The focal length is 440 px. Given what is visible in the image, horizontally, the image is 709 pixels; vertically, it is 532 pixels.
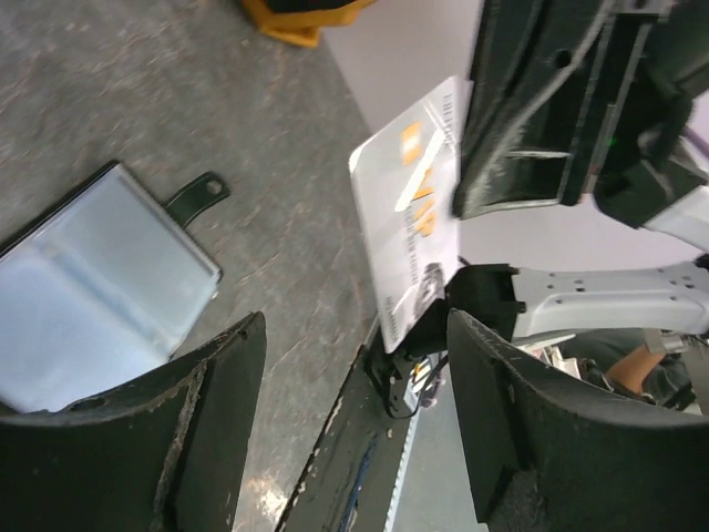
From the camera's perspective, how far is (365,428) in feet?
1.378

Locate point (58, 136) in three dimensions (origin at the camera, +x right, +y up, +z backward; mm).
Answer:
(-174, 75, -246)

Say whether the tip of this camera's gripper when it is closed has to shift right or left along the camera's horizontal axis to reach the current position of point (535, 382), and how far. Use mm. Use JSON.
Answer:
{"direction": "right", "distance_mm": 36}

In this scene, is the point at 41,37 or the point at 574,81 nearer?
the point at 574,81

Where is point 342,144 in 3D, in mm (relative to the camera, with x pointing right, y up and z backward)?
(-25, 164, -582)

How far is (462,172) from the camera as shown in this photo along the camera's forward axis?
16.3cm

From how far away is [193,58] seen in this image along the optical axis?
37.0cm

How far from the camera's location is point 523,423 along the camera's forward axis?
8.0cm

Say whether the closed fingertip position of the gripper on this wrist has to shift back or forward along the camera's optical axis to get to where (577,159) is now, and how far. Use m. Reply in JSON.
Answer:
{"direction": "forward", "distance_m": 0.057}

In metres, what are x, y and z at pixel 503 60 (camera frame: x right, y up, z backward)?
(0.061, 0.089, -0.186)

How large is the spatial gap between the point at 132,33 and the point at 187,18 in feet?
0.259

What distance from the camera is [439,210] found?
157 mm

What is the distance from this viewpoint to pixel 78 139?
0.841ft

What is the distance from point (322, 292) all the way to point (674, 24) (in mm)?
328

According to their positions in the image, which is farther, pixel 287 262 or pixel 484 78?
pixel 287 262

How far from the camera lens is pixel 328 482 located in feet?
1.157

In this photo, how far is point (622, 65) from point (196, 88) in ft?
1.022

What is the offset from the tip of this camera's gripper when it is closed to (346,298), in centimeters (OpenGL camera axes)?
(-1.4, -1.4, -31.9)

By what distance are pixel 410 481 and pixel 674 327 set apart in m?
0.315

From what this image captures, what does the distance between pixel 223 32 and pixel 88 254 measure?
292mm

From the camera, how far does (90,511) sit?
0.057 meters

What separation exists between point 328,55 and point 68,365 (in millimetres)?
564

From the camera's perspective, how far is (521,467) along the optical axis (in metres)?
0.082

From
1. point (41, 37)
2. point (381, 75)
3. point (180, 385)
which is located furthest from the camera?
point (381, 75)

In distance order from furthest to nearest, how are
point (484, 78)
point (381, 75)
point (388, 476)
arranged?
point (381, 75) → point (388, 476) → point (484, 78)

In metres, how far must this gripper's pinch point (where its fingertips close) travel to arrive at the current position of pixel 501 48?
0.138

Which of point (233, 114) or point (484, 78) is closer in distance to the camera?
point (484, 78)
